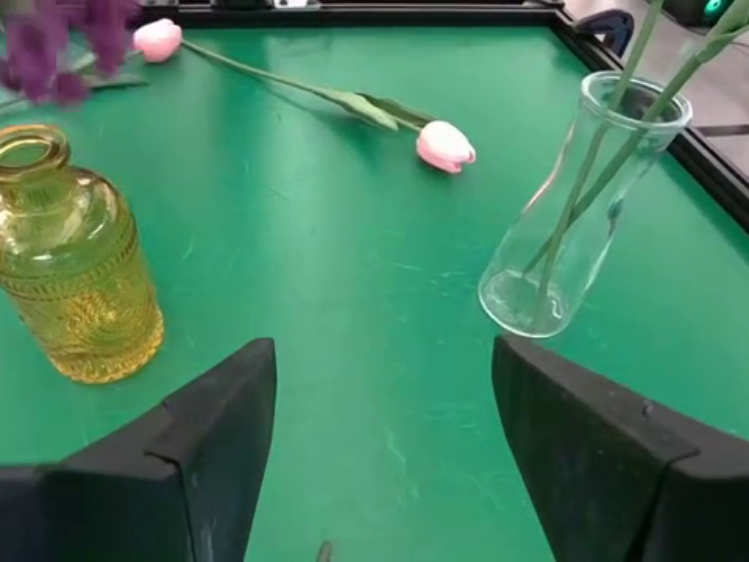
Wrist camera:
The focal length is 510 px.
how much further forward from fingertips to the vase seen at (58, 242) roughly 10.1 cm
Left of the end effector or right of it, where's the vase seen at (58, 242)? left
